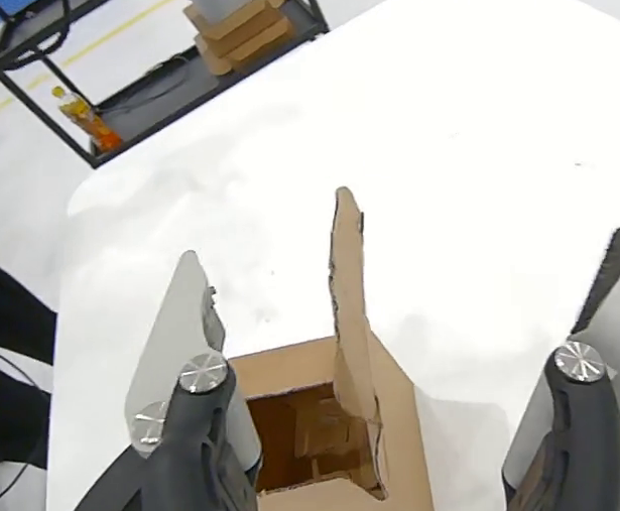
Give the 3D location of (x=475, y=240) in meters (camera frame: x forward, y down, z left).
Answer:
(0.334, -0.006, -0.109)

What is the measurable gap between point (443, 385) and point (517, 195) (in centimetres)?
15.1

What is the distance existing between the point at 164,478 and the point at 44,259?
2141 mm

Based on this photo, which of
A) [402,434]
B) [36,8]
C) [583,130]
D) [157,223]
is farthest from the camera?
[36,8]

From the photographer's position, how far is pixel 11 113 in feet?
10.131

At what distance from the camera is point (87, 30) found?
3.241 m

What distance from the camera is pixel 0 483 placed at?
58.26 inches

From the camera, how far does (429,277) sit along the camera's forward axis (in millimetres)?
335

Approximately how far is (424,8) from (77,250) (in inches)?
18.21

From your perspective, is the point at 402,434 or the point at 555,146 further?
the point at 555,146

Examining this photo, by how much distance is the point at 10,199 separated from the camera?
7.948 ft

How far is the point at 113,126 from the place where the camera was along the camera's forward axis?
4.869ft

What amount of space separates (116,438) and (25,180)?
2.440 m

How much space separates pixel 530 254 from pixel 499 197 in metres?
0.058

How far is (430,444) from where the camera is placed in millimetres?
270

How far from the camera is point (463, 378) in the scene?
11.11 inches

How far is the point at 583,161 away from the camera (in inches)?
12.96

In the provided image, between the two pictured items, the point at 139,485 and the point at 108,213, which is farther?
the point at 108,213

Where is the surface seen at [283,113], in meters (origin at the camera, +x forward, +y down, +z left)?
(0.543, -0.148, 0.037)

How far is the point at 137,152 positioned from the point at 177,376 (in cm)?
58.5

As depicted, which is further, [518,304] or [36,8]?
[36,8]

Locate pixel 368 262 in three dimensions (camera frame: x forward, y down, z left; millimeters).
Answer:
(369, 10, -36)

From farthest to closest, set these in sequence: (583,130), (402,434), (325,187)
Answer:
(325,187)
(583,130)
(402,434)
